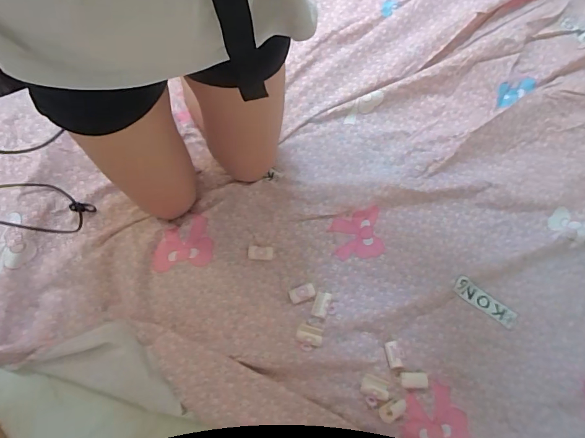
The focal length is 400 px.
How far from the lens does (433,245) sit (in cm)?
76.4

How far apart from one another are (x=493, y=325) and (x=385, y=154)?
1.276 feet

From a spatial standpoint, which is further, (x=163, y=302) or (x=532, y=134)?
(x=532, y=134)

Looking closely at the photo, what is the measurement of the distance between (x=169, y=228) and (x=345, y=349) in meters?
0.393

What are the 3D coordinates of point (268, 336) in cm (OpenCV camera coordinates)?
(-4.1, 20.3, 68.5)

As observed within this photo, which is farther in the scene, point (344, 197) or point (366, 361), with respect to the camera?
point (344, 197)

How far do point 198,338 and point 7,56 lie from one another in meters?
0.488

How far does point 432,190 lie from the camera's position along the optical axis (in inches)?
30.46

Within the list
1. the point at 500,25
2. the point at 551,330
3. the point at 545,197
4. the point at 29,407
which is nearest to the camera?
the point at 29,407

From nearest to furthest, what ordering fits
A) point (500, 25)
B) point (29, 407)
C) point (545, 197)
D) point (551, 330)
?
point (29, 407) < point (551, 330) < point (545, 197) < point (500, 25)

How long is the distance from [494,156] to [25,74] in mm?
828

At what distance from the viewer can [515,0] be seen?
3.081 feet

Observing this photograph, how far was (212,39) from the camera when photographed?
1.329 feet

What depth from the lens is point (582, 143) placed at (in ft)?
2.773

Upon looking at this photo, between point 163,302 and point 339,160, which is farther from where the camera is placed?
point 339,160

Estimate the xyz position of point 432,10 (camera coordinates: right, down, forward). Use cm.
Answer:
(32.4, -48.3, 91.7)

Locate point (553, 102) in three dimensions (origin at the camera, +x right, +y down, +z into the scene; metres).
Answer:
(0.553, -0.247, 0.842)

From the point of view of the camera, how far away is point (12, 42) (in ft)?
1.212

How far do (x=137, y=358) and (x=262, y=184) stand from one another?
1.273 feet

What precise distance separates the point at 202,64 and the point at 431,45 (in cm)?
64.9

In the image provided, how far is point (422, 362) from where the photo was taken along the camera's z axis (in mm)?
705

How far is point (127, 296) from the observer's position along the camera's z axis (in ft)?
2.284

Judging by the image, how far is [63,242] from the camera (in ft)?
2.329
